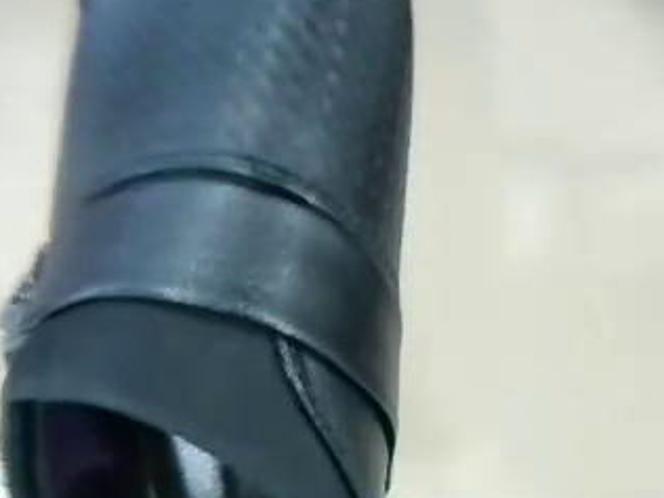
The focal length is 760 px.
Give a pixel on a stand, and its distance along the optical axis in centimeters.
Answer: I can't spot any stand.
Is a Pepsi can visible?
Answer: no
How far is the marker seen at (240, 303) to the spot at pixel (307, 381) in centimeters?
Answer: I'd need a view that shows the marker, and this one doesn't.
